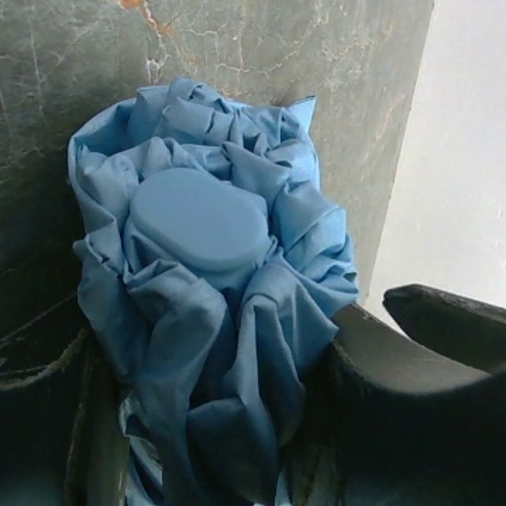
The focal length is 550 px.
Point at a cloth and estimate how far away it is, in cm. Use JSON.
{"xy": [210, 360], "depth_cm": 7.8}
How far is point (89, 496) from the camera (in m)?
0.076
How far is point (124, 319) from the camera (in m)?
0.082
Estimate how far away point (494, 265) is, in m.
0.694
